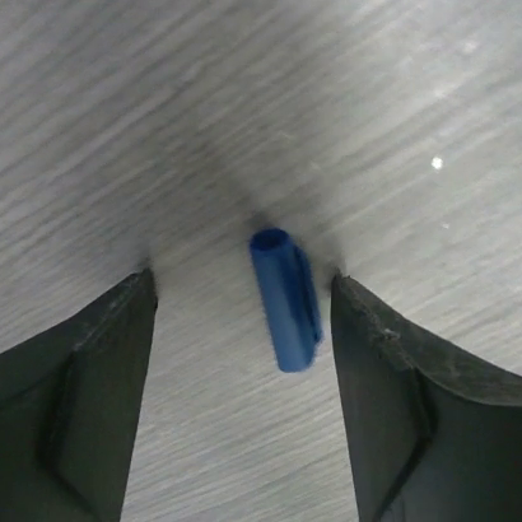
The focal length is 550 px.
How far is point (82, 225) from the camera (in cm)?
14.1
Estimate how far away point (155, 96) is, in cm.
12.3
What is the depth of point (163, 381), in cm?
17.0
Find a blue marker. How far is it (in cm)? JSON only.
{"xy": [282, 264], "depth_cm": 13.9}
